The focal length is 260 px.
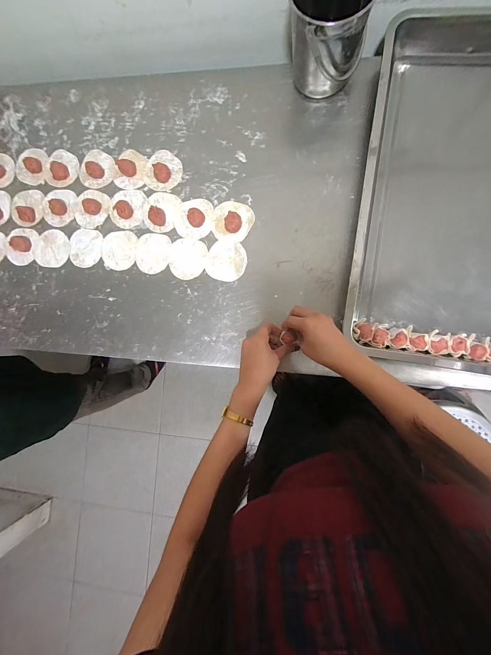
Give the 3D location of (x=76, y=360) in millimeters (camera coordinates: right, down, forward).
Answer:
(-820, 159, 1278)

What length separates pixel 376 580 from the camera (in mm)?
151

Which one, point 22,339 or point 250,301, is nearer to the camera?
point 250,301

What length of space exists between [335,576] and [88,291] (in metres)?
0.602

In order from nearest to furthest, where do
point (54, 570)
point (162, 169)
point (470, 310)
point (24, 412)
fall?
1. point (470, 310)
2. point (162, 169)
3. point (24, 412)
4. point (54, 570)

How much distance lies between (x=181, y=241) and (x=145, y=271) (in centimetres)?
9.7

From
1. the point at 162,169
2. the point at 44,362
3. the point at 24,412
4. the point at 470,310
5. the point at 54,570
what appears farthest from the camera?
the point at 54,570

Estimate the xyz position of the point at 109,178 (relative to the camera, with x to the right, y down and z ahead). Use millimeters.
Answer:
(-291, -318, 564)

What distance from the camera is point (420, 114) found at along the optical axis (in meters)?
0.482

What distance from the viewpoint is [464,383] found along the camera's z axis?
450 millimetres

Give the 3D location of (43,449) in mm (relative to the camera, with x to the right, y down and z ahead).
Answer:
(-1082, 657, 1418)

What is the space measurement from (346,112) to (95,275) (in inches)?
23.36

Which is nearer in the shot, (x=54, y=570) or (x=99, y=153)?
(x=99, y=153)

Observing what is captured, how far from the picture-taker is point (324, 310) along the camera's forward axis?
1.605 feet

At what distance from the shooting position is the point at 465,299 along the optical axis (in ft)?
1.530

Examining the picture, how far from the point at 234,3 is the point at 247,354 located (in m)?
0.625

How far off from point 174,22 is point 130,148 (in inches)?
9.13

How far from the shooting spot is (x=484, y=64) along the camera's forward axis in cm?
48.7

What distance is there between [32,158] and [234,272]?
20.24 inches

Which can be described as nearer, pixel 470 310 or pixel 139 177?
pixel 470 310

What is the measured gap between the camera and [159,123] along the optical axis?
1.811 ft

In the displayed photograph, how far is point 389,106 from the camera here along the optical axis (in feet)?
1.603

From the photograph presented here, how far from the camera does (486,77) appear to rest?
19.22 inches
